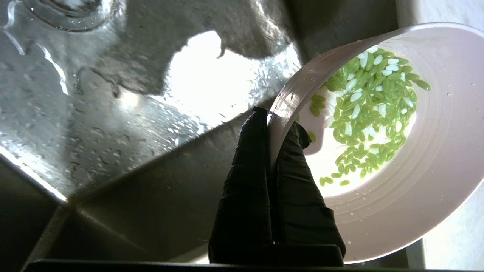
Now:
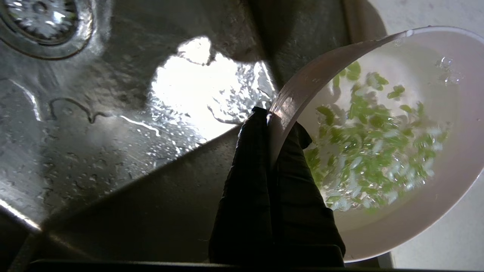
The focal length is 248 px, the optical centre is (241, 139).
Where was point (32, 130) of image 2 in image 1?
[60, 104]
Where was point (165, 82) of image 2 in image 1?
[188, 56]
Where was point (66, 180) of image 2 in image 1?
[92, 154]
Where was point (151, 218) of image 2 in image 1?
[173, 195]
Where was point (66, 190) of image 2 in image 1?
[92, 164]
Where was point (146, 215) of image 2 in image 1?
[168, 192]
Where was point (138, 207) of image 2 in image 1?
[160, 184]
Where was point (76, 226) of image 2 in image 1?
[101, 201]
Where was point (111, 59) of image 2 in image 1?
[135, 31]
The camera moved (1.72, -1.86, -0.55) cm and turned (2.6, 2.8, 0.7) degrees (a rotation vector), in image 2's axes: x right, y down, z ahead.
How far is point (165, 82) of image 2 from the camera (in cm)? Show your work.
Match in image 1: (188, 56)
Lens distortion: small
Without the rotation = (188, 56) rotated by (-2.6, -2.8, -0.7) degrees = (175, 68)
Parallax in y = 68 - 82 = -14 px
Pixels from centre = 68 - 139 = -71 px
Depth = (focal length * move down - pixels from centre * move ahead) / parallax = (248 * (-1.86) - (-71) * (-0.55)) / (-14) = (-461.28 - 39.05) / (-14) = -500.33 / (-14) = 35.7 cm
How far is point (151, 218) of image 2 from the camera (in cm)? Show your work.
Match in image 1: (173, 195)
Lens distortion: small
Without the rotation = (173, 195) rotated by (-2.6, -2.8, -0.7) degrees = (160, 209)
Parallax in x = 160 - 151 = 9 px, too small to triangulate
Depth: about 45.1 cm
